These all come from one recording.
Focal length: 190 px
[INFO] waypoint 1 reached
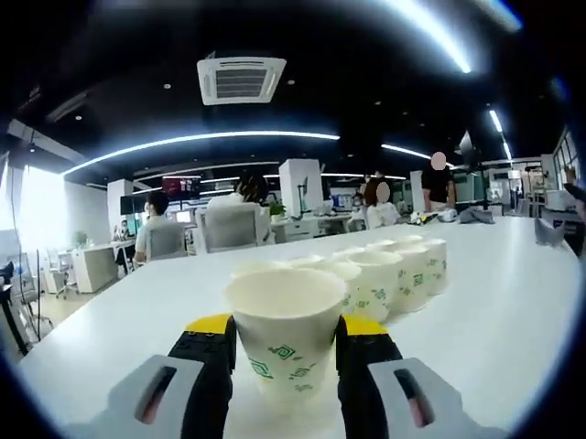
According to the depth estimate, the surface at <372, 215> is 67.4 in from the camera.
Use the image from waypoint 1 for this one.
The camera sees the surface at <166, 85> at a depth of 57.6 in.
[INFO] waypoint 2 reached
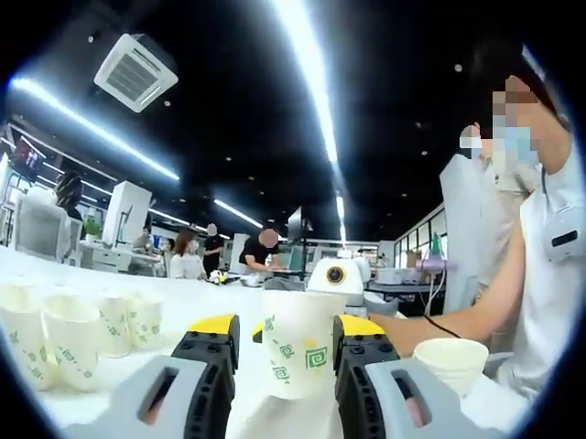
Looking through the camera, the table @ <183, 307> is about 18.5 in away.
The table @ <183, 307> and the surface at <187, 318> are 3.7 in apart.
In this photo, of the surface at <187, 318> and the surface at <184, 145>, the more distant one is the surface at <184, 145>.
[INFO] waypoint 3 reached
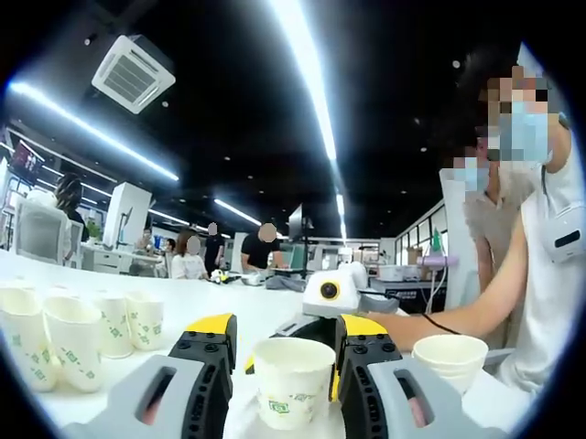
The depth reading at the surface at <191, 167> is 132.6 in.
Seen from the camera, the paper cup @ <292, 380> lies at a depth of 4.0 in.
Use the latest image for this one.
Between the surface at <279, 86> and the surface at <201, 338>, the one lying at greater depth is the surface at <279, 86>.
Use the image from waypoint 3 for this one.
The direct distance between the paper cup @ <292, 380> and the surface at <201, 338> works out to 2.7 in.
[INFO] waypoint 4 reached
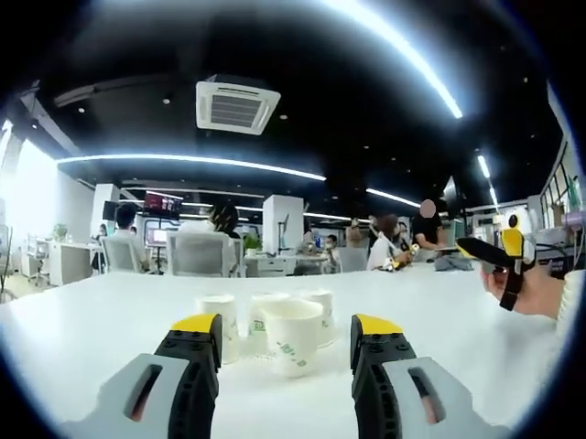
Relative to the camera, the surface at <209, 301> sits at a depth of 8.1 in.
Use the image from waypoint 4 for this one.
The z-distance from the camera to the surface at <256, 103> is 72.9 in.
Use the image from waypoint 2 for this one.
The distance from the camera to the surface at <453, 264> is 80.4 in.
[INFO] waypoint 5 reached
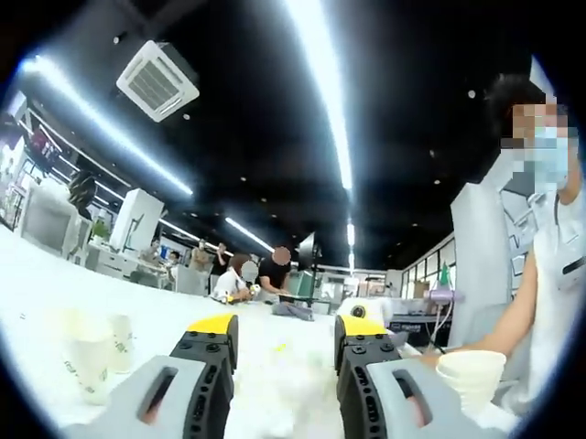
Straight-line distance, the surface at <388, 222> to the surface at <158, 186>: 215.7 in.
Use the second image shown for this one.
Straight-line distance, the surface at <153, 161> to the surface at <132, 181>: 70.4 in.
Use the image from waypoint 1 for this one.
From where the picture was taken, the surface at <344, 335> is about 3.4 in away.
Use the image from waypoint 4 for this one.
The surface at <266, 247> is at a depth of 236.5 in.
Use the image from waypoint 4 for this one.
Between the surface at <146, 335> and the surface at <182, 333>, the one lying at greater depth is the surface at <146, 335>.
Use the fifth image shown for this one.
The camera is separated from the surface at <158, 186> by 156.8 in.
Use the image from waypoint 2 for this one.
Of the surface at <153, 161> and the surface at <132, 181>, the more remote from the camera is the surface at <132, 181>.
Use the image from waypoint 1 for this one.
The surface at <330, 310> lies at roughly 3.4 in from the camera.
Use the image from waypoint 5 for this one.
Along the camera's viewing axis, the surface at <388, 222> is 148.3 in out.
